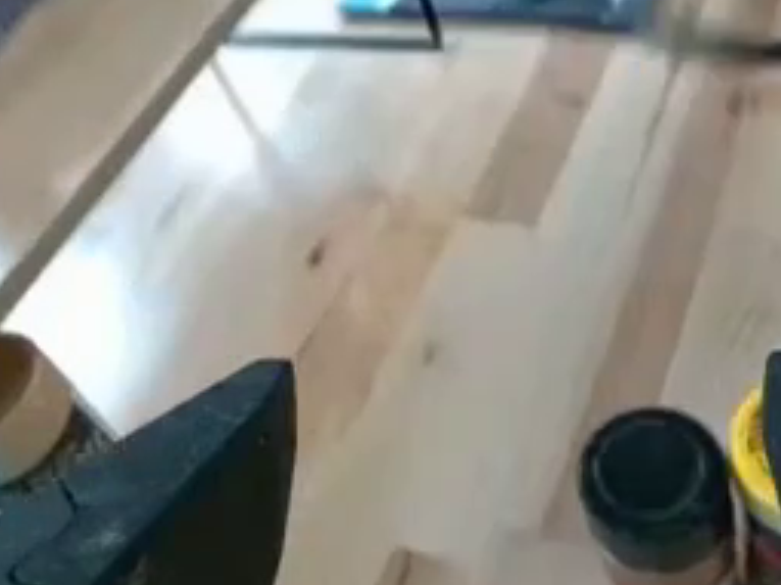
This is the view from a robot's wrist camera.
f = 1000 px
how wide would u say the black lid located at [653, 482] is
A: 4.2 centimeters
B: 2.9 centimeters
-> A: 4.2 centimeters
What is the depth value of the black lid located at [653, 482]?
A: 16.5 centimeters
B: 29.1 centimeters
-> B: 29.1 centimeters
